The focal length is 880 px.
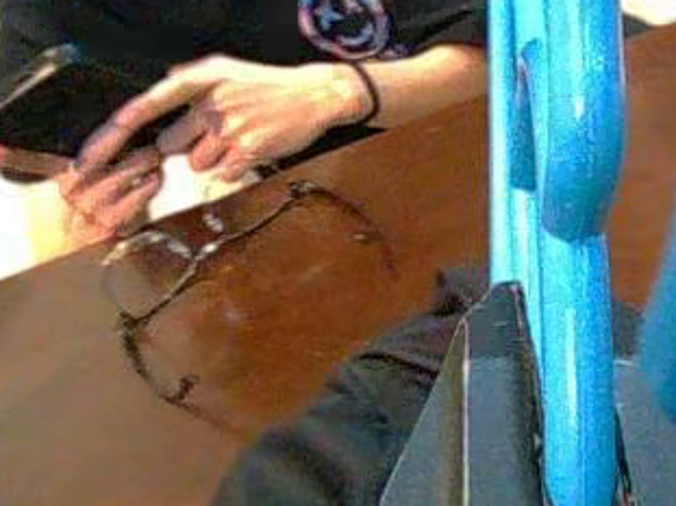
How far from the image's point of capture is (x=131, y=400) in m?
0.47

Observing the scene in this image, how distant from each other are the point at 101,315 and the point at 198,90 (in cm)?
15.3

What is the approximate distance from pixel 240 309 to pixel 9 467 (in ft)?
0.47

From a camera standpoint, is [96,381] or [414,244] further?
[96,381]

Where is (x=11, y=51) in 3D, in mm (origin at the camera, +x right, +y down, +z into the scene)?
(-292, -186, 836)

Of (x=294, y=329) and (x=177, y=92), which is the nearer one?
(x=294, y=329)

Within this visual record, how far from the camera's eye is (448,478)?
0.07 metres

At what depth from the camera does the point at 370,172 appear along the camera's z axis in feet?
1.68

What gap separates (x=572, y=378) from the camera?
6.9cm

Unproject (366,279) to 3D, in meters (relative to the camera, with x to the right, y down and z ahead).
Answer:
(0.014, 0.012, 0.426)

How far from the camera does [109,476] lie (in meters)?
0.43

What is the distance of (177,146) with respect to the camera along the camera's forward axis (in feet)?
1.94

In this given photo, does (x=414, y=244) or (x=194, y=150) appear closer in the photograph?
(x=414, y=244)

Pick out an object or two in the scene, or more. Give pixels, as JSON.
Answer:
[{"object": "hanger", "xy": [574, 242]}]

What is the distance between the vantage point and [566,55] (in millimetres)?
64

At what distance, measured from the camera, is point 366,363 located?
339mm

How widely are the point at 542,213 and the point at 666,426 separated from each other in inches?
0.88

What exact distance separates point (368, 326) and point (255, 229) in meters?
0.17
